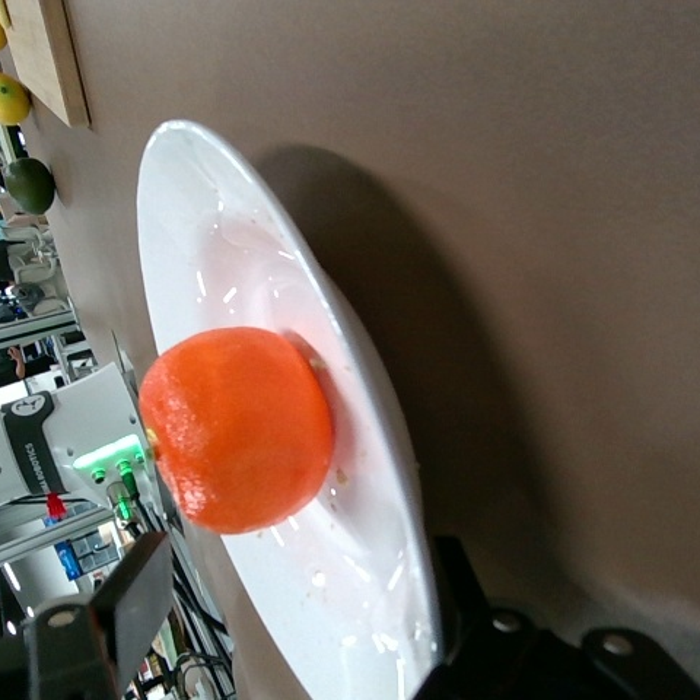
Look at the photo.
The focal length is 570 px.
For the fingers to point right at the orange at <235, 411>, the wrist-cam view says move up.
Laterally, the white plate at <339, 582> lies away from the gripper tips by 0.011 meters right.
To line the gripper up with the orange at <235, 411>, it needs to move 0.021 meters left.
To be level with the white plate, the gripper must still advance 0.049 meters.
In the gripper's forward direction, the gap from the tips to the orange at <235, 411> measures 0.012 meters.
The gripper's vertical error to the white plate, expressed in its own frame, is 0.035 meters down.
